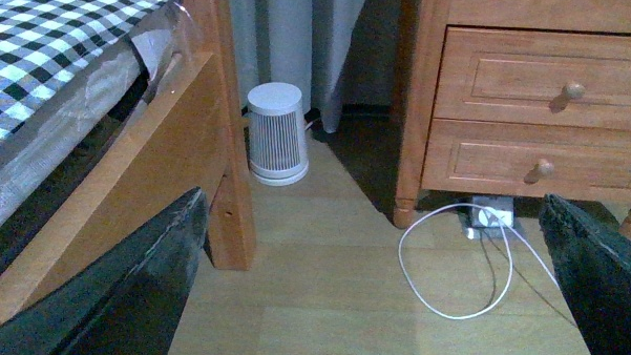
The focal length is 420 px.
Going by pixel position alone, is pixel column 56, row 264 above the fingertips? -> no
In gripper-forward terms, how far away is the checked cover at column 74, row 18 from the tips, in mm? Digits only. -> 223
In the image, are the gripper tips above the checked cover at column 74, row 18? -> no
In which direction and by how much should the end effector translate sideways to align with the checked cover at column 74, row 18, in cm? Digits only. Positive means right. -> -20.0
